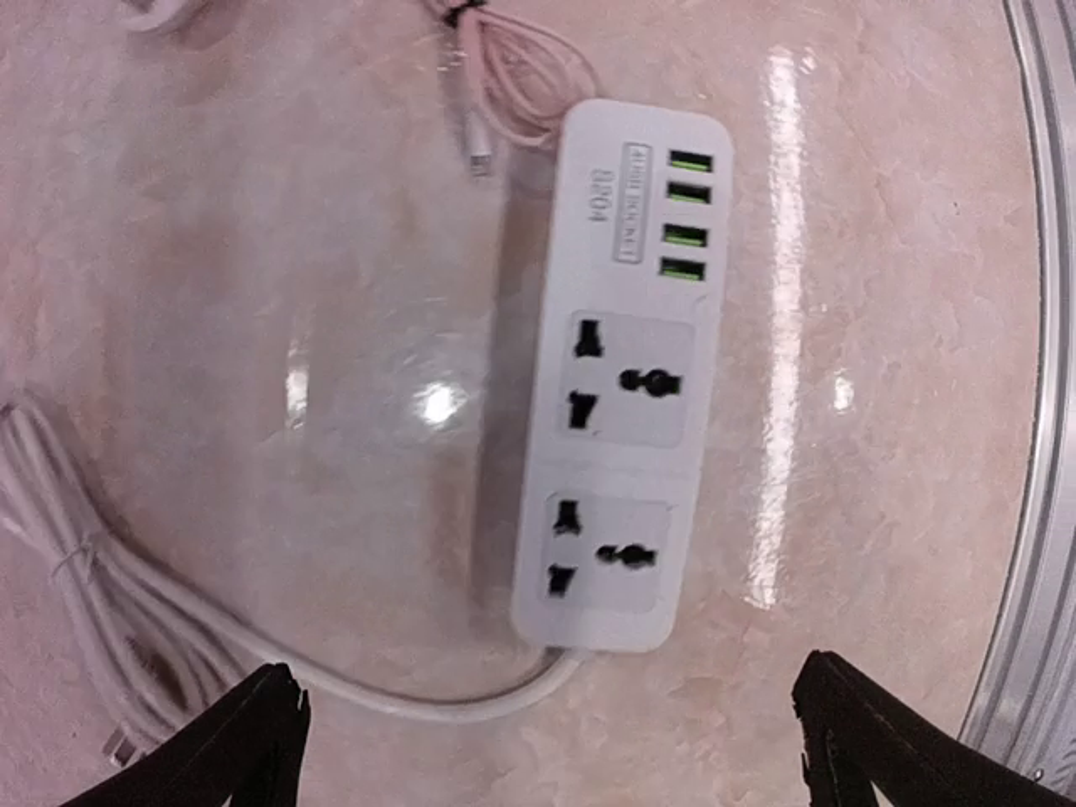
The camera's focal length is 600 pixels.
Prompt: width of the white adapter located at (644, 172) in mm? No need to be exact. Don't use digits.
Response: forty-eight millimetres

Prompt: Please report the distance between the lens and the white adapter located at (644, 172). [mm] No need to be exact. Don't use digits.
Response: one hundred fifty-six millimetres

